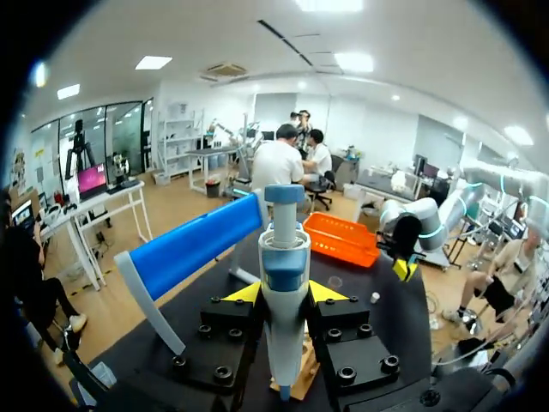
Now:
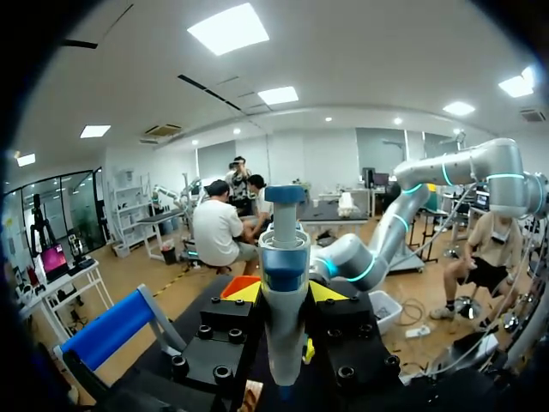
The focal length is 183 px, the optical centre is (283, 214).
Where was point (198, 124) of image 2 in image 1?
[264, 71]
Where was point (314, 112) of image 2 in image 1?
[383, 86]
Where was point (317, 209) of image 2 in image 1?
[372, 178]
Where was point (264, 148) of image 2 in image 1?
[325, 107]
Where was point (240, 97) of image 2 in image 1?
[315, 53]
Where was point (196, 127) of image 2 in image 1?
[261, 73]
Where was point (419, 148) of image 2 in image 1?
[473, 155]
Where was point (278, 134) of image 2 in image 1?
[342, 97]
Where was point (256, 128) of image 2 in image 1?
[322, 87]
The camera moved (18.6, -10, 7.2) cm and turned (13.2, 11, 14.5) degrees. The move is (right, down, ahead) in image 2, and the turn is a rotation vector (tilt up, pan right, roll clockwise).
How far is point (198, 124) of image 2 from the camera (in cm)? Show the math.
Match in image 1: (264, 71)
Lens distortion: too large to triangulate
Estimated depth ≈ 347.7 cm
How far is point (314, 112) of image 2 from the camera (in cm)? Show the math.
Match in image 1: (383, 86)
Lens distortion: too large to triangulate
Estimated depth ≈ 332.0 cm
